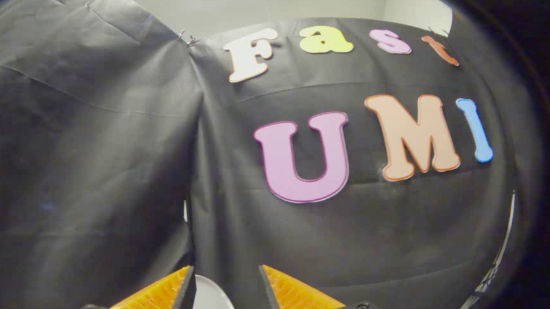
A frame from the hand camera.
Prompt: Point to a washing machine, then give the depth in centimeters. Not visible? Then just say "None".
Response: None

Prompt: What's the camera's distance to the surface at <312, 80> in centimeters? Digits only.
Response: 71

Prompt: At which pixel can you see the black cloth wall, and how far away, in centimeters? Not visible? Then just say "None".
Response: <73, 150>, 29 centimetres

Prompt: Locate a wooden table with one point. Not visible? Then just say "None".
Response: None

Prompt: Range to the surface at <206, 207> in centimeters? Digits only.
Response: 58

